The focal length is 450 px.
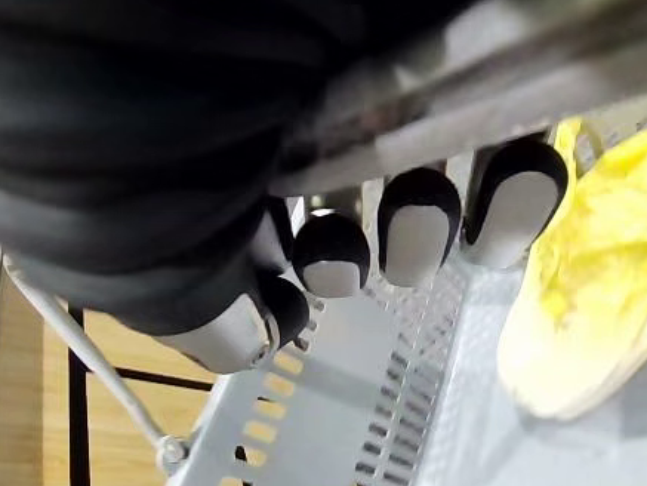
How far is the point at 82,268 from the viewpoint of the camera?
6.6 centimetres

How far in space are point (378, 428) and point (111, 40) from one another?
27.8cm

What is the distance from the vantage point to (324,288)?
112 millimetres

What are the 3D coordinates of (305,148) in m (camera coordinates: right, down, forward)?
(-0.003, -0.015, 0.072)

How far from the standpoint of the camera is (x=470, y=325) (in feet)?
1.106

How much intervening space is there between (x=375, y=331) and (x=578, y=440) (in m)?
0.134

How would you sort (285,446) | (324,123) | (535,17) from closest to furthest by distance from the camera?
(535,17)
(324,123)
(285,446)

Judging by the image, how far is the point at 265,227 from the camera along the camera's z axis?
0.083m

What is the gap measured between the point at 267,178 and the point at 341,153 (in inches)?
0.49

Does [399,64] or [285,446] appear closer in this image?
[399,64]

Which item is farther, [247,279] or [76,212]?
[247,279]

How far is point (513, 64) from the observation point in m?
0.051

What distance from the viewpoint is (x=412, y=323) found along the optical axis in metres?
0.300

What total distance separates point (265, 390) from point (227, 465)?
0.040 meters

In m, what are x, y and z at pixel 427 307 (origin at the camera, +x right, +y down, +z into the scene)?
(0.073, 0.046, 0.312)

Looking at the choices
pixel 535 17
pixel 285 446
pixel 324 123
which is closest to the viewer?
pixel 535 17

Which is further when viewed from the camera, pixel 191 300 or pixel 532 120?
pixel 191 300

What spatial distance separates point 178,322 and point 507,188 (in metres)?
0.069

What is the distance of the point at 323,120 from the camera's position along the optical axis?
6.8cm

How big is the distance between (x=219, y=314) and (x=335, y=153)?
0.039 m

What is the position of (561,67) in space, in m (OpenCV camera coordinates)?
(0.025, -0.019, 0.049)

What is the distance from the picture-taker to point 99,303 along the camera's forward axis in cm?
7.5

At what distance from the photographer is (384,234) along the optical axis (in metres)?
0.100
